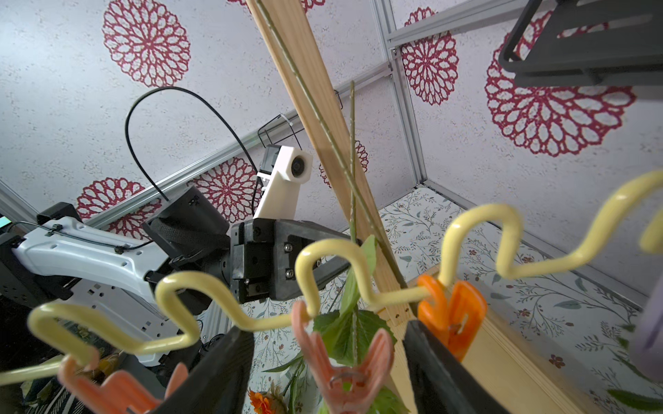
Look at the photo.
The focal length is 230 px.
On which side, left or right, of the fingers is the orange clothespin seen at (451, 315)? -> Hmm, right.
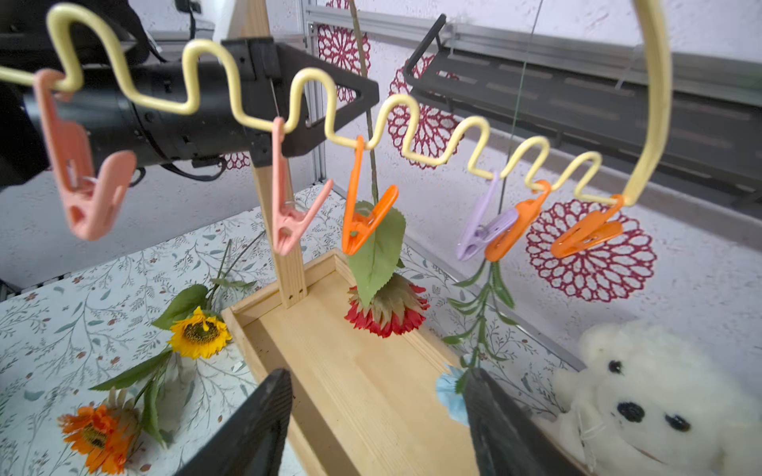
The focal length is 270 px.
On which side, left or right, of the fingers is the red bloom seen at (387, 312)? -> Hmm, right.
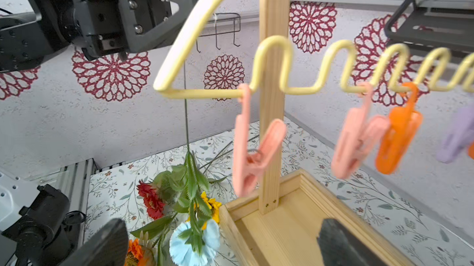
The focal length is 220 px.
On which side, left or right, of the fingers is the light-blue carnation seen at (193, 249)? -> Hmm, left.
